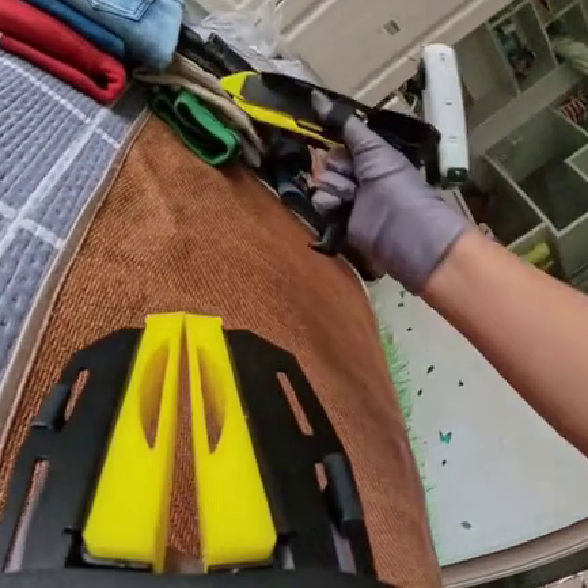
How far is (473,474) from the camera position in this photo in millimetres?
1568

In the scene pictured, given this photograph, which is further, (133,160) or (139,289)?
(133,160)

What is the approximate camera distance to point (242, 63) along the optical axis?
2.529 ft

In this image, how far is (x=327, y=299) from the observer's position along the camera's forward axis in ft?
2.559

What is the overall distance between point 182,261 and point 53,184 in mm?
167

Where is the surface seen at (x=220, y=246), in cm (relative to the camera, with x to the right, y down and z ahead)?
(-10.0, -6.7, 52.5)

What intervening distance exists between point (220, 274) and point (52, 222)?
230 millimetres

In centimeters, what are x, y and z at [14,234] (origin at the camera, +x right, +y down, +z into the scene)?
(-21.4, -5.1, 24.2)

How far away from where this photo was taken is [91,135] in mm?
402

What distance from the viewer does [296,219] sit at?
2.870 ft

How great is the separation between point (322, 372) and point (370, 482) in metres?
0.183

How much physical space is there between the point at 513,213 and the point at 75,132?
2.662m

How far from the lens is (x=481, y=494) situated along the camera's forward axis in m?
1.493

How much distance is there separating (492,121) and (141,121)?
2.501 m

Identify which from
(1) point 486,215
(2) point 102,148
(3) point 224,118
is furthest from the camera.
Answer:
(1) point 486,215

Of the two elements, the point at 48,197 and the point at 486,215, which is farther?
the point at 486,215

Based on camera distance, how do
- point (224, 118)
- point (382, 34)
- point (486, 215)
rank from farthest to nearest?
point (486, 215) → point (382, 34) → point (224, 118)

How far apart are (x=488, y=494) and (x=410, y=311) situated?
1.085 metres

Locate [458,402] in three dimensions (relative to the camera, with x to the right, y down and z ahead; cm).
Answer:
(82.8, 50.6, 179.6)

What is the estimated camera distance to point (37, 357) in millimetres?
207

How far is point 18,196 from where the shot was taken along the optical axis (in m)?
0.265

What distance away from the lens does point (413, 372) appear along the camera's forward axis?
2.034 m
